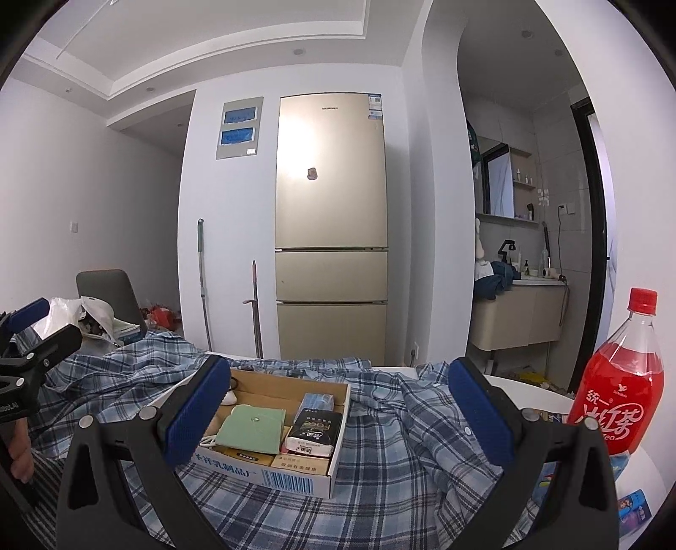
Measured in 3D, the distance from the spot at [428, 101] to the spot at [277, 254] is 118.0 cm.
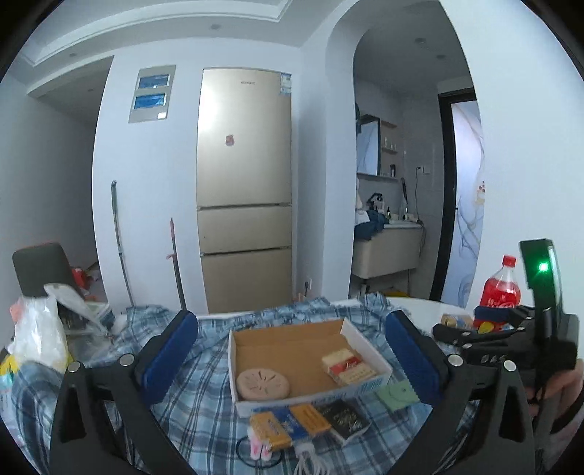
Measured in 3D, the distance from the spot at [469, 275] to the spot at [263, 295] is 175.1 cm.
